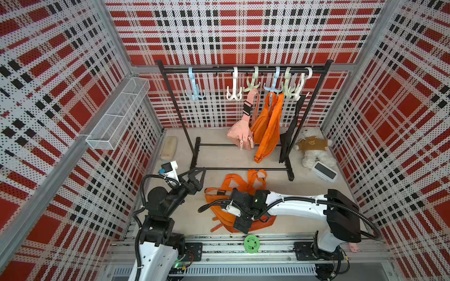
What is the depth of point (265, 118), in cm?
84.5
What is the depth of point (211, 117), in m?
1.233
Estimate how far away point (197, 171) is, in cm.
62.8
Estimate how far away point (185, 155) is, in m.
1.077
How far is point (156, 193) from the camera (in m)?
0.521
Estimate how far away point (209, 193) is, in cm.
92.5
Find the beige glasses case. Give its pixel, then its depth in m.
(169, 146), 1.089 m
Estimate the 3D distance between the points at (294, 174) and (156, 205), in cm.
74.8
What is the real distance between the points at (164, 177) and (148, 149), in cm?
63.3
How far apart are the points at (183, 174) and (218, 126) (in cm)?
65.3
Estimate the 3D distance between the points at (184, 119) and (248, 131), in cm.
57.7
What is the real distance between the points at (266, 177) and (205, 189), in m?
0.343
